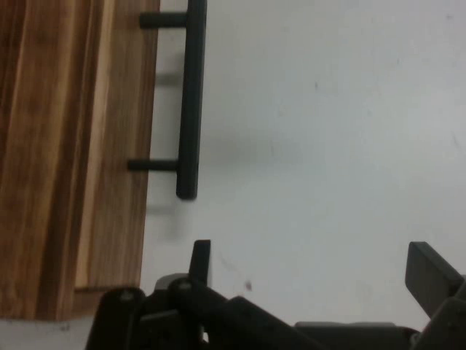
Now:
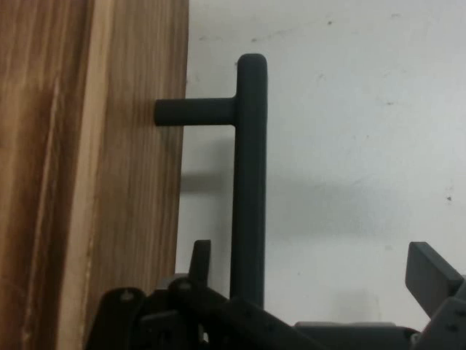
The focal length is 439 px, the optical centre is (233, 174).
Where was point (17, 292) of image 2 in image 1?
[75, 79]
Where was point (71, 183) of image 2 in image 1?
[99, 36]
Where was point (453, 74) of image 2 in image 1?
[324, 13]
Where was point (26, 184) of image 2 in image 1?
[78, 31]
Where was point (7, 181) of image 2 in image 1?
[69, 30]
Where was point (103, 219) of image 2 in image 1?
[113, 61]
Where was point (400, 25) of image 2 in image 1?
out of view
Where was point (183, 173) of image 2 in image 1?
[156, 73]
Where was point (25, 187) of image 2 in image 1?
[78, 33]
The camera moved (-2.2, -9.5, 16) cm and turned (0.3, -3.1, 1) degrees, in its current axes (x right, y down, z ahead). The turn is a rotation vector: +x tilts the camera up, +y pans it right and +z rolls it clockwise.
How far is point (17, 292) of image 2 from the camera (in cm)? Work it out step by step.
Same point in image 1: (75, 79)
Lens distortion: small
Without the rotation = (75, 79) rotated by (-0.3, 3.1, -1) degrees = (100, 86)
Parallax in y = 86 - 292 = -206 px
Pixels from centre = 86 - 174 = -88 px
Depth = (focal length * move down - pixels from centre * move ahead) / parallax = (439 * (-9.5) - (-88) * 16) / (-206) = (-4170.5 - (-1408)) / (-206) = -2762.5 / (-206) = 13.4 cm
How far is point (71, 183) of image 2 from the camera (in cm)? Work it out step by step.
Same point in image 1: (99, 36)
Lens distortion: small
Without the rotation = (99, 36) rotated by (-0.3, 3.1, -1) degrees = (122, 43)
Parallax in y = 43 - 183 = -140 px
Pixels from centre = 43 - 174 = -131 px
Depth = (focal length * move down - pixels from centre * move ahead) / parallax = (439 * (-9.5) - (-131) * 16) / (-140) = (-4170.5 - (-2096)) / (-140) = -2074.5 / (-140) = 14.8 cm
